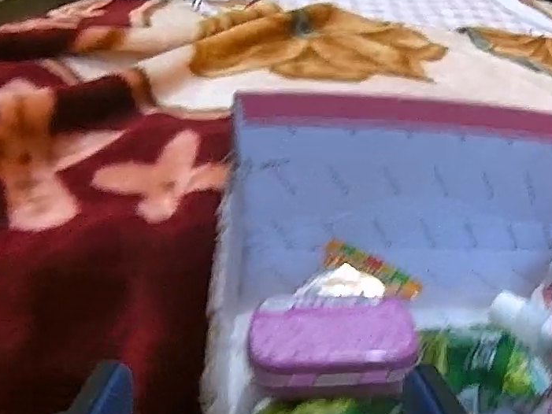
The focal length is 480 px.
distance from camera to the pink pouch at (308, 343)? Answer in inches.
Approx. 6.1 in
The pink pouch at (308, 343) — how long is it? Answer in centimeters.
Approx. 5.5 cm
